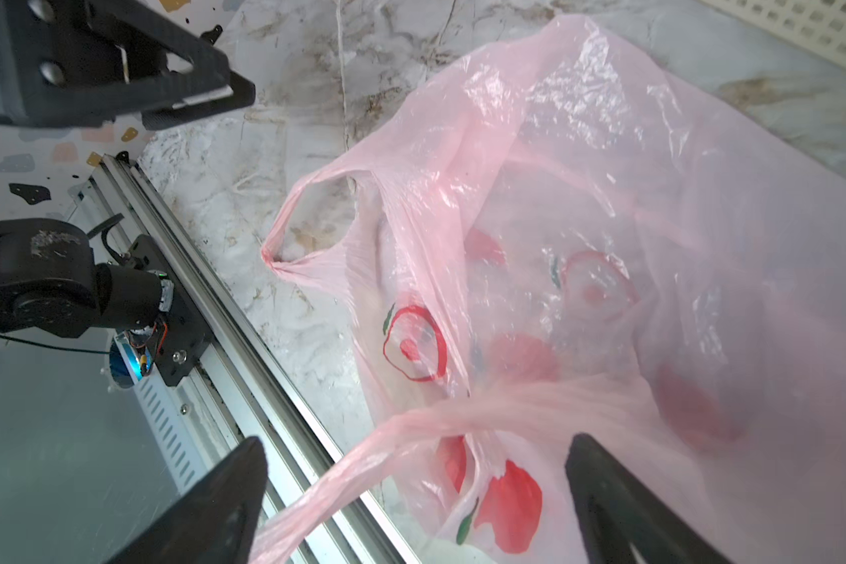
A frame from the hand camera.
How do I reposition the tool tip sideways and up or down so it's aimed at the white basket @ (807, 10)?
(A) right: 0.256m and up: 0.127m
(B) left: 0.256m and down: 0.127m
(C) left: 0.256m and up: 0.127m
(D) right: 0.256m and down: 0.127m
A
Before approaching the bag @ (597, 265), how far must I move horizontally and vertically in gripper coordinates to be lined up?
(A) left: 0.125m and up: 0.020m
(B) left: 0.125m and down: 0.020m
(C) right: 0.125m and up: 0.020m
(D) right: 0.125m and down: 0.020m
D
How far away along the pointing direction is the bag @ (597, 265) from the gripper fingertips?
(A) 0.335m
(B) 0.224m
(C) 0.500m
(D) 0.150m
D
